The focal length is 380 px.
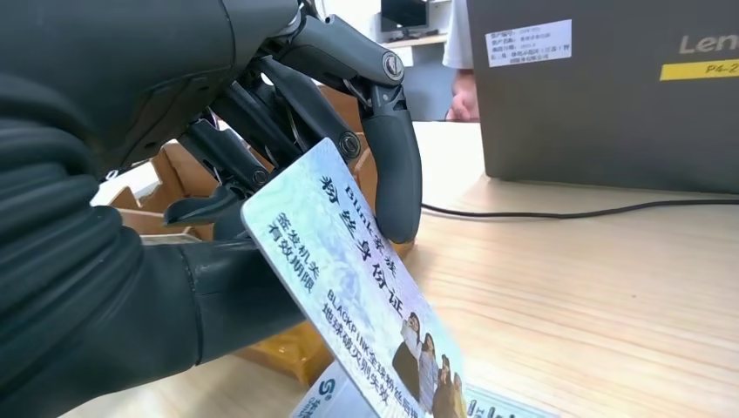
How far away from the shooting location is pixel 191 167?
0.912ft
